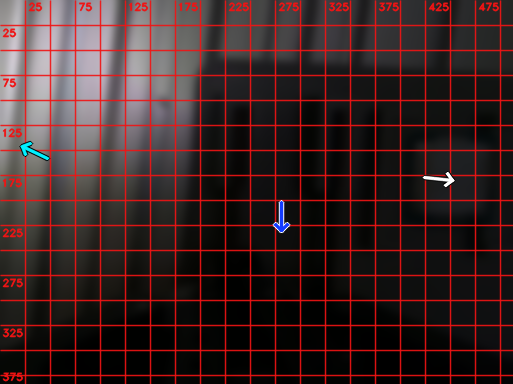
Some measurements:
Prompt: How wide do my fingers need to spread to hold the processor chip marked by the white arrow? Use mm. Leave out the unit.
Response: 34

